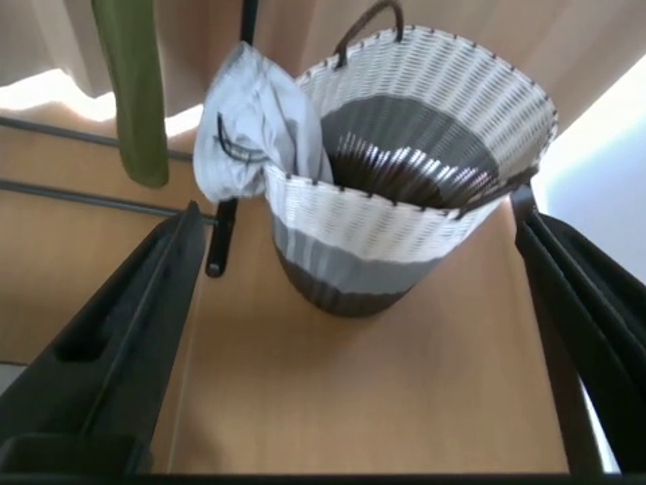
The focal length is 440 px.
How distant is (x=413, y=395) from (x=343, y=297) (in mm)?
273

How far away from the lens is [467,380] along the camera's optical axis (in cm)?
94.9

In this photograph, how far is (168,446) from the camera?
758 millimetres

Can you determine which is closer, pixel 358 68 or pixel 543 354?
pixel 358 68

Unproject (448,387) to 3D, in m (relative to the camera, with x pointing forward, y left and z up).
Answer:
(0.933, -0.273, -0.313)

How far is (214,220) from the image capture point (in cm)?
93.4

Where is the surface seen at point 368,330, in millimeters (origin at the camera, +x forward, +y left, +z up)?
(936, -98, -189)

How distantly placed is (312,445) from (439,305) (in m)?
0.415

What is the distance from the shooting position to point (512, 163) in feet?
2.560

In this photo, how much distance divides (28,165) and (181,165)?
0.283 metres

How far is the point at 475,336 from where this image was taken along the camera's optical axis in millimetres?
995

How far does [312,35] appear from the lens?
888 mm

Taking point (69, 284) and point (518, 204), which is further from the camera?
point (518, 204)

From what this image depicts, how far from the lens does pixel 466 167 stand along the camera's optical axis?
2.874 feet

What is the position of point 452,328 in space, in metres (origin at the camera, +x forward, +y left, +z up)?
(0.990, -0.298, -0.196)

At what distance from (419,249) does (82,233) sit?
0.623 metres

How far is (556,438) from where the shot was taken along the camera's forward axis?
0.940 m

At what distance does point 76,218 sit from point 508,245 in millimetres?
989

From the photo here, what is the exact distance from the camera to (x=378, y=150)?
3.098ft

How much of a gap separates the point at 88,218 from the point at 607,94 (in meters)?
1.101
